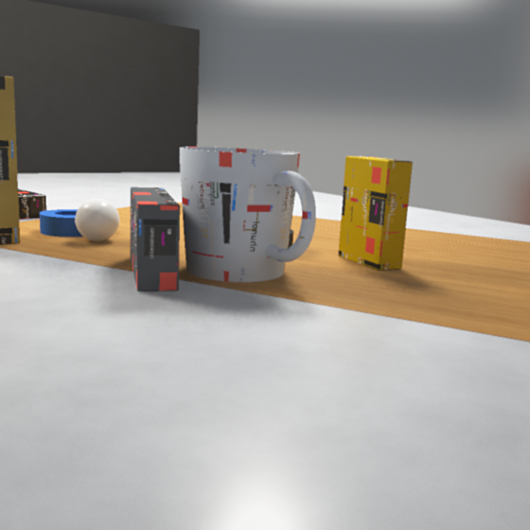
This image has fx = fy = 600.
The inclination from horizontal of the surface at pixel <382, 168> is 89 deg.
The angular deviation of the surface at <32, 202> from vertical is 0 deg.
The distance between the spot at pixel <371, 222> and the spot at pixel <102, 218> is 9 in.
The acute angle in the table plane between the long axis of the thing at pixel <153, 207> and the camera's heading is 15 deg.
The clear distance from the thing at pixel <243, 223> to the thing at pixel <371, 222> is 3 in.
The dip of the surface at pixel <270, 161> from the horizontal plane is 88 deg.
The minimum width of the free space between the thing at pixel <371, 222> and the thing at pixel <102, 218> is 8 in.
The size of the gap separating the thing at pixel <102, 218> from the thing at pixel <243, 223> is 4 in.
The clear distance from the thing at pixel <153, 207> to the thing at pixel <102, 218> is 2 in.
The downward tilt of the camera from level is 13 deg.
